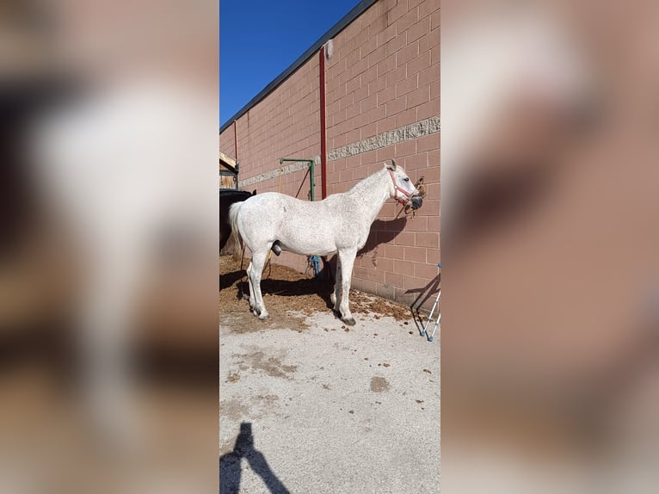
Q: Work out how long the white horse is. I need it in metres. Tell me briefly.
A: The longest visible dimension of the white horse is 2.15 m.
